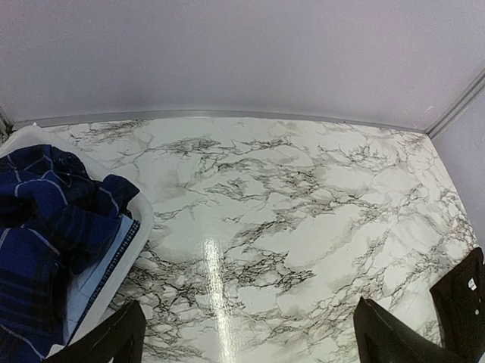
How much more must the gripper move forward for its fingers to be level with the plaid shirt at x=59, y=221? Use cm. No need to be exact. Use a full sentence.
Ignoring sideways offset, the plaid shirt at x=59, y=221 is ahead of the fingertips along the gripper's axis by 7 cm.

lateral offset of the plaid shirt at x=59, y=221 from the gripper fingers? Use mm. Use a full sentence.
Measured sideways from the fingers, the position of the plaid shirt at x=59, y=221 is 146 mm left.

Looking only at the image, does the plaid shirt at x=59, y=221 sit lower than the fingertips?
No.

